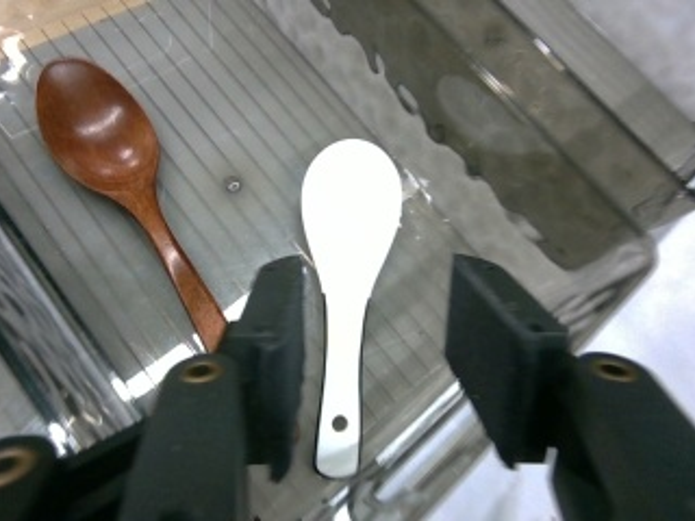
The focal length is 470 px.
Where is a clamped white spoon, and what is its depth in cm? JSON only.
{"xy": [352, 192], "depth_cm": 20.2}
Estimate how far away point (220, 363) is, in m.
0.070
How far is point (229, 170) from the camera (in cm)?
21.5
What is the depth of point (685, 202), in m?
0.167
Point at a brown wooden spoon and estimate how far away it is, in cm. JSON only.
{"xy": [96, 129], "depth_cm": 18.5}
